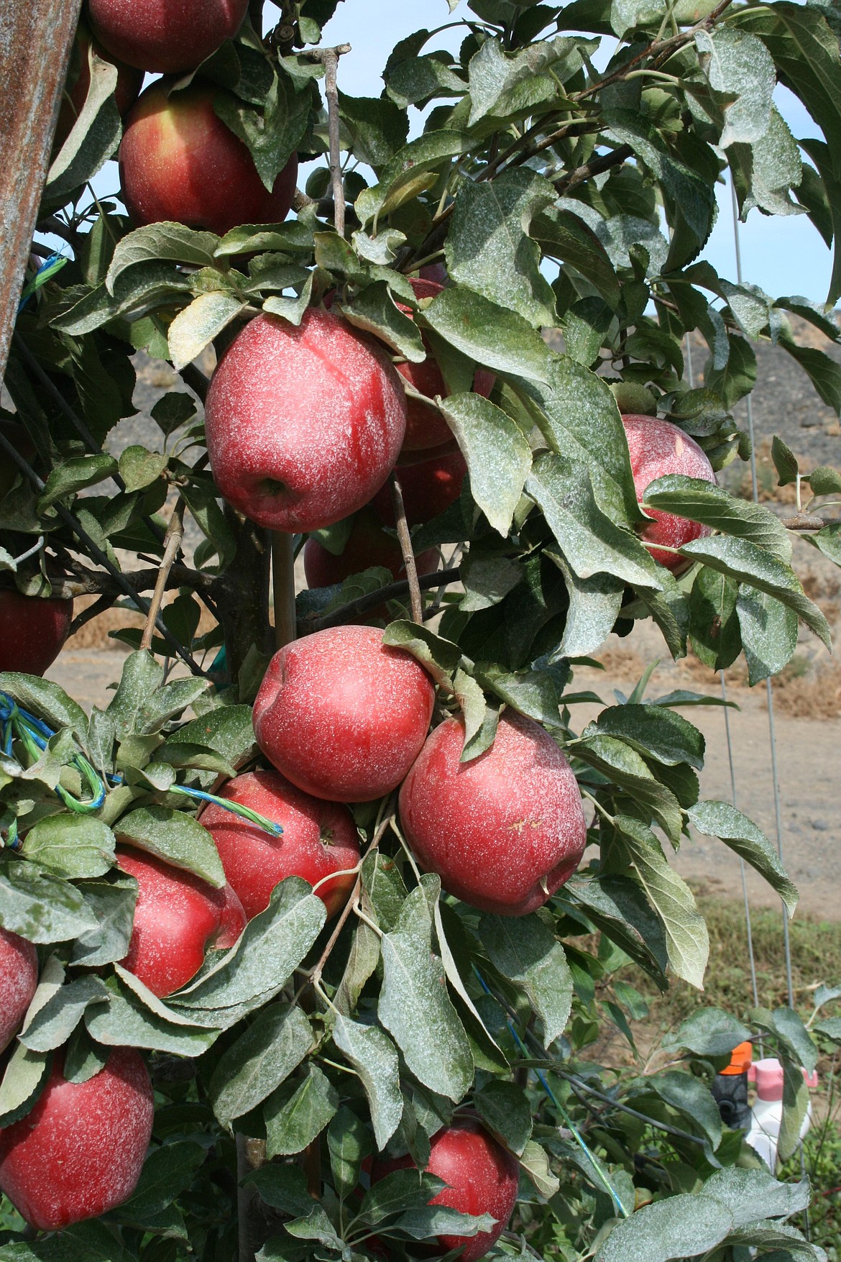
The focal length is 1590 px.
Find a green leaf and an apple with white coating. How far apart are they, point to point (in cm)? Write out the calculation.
Green leaf: at (423, 1004), depth ≈ 59.7 cm
Apple with white coating: at (304, 421), depth ≈ 59.8 cm
Difference across the image ≈ 22.4 cm
Depth difference = 59.8 - 59.7 = 0.1 cm
Straight-line distance = √(difference across the image² + depth difference²) = √(22.4² + 0.1²) = 22.4 cm
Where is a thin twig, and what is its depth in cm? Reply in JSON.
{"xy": [333, 128], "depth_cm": 62.4}
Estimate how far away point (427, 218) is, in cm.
69.0
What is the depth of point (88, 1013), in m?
0.578
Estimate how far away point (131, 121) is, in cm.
69.1
